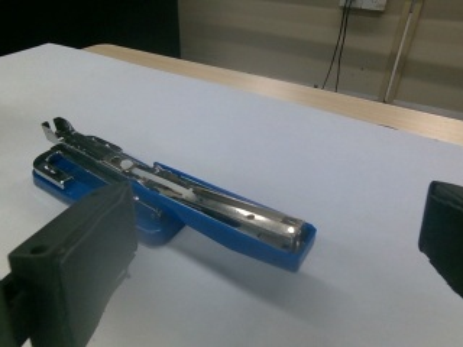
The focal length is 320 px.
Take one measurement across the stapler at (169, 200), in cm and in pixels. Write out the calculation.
True size ≈ 4.8 cm
Edges: (151, 245), (182, 172)
Size in pixels = √((182 − 151)² + (245 − 172)²) = 79 px
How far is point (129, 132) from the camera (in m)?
0.298
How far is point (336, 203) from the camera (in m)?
0.220
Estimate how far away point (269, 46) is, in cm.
144.9
